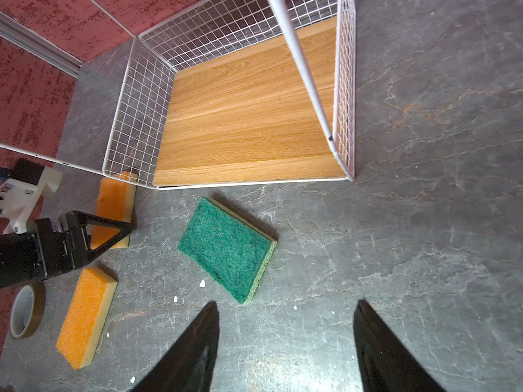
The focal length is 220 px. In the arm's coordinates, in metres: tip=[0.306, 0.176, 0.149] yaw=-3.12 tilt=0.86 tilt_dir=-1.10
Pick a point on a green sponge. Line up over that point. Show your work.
Green sponge: pixel (230, 248)
Spot straight below the gripper: (346, 283)
Offset right in the image ≈ -0.120 m
Offset up in the image ≈ 0.033 m
Image right, in the arm's axes = (cos(yaw), sin(yaw)) = (cos(-3.12), sin(-3.12)) = (-1.000, -0.022)
Image up, in the arm's axes = (-sin(yaw), cos(yaw)) = (0.022, -1.000)
Move = offset right × image right + offset up × image up = -0.120 × (-1.000, -0.022) + 0.033 × (0.022, -1.000) = (0.121, -0.030) m
Target = tip + move = (0.306, 0.176) + (0.121, -0.030) = (0.427, 0.146) m
Length of the move = √(0.121² + (-0.030)²) = 0.125 m
Already lined up (within 0.02 m)? 0.125 ≥ 0.02, so no
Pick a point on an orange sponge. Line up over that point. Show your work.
Orange sponge: pixel (85, 318)
Spot straight below the gripper: (346, 283)
Offset right in the image ≈ -0.383 m
Offset up in the image ≈ -0.058 m
Image right, in the arm's axes = (cos(yaw), sin(yaw)) = (cos(-3.12), sin(-3.12)) = (-1.000, -0.022)
Image up, in the arm's axes = (-sin(yaw), cos(yaw)) = (0.022, -1.000)
Move = offset right × image right + offset up × image up = -0.383 × (-1.000, -0.022) + (-0.058) × (0.022, -1.000) = (0.382, 0.066) m
Target = tip + move = (0.306, 0.176) + (0.382, 0.066) = (0.688, 0.242) m
Length of the move = √(0.382² + 0.066²) = 0.388 m
Already lined up (within 0.02 m)? 0.388 ≥ 0.02, so no
